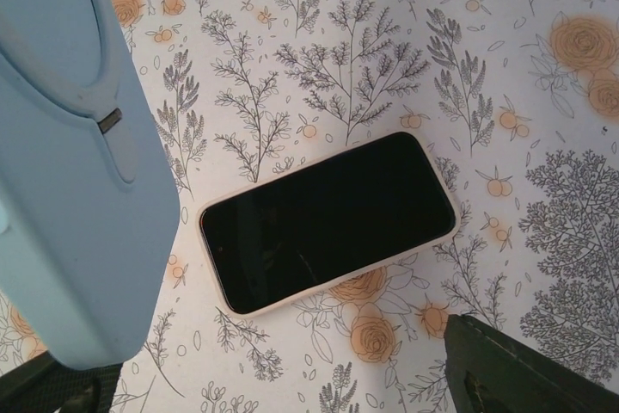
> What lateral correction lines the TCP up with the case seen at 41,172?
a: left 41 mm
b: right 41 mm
a
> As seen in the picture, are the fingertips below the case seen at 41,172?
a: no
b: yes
b
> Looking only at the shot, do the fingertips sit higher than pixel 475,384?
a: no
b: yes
b
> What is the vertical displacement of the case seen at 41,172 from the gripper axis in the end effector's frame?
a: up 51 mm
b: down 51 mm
a
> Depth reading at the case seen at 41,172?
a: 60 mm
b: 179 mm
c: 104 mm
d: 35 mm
a
